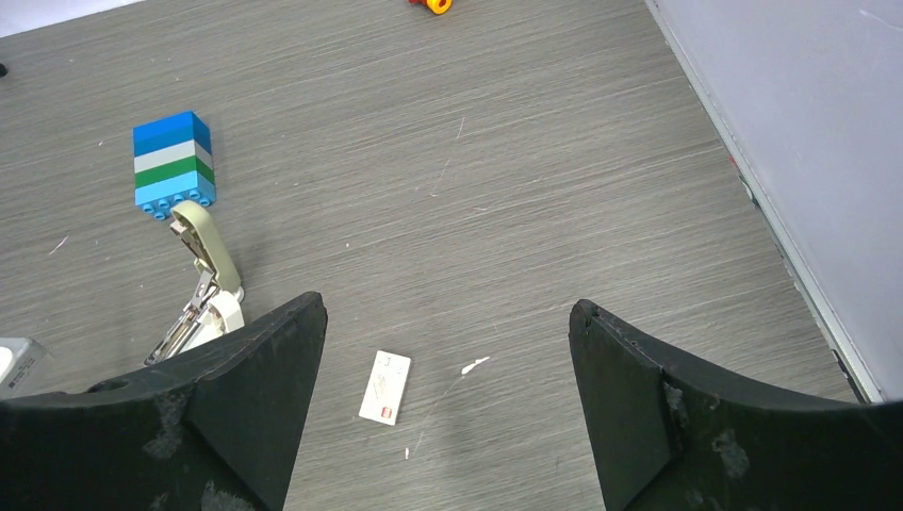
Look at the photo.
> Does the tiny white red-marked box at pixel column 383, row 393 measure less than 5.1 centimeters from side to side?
yes
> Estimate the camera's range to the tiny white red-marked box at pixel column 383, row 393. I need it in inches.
The camera is 14.7 inches from the tiny white red-marked box at pixel column 383, row 393.
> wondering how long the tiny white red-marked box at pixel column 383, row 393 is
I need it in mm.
53 millimeters end to end.
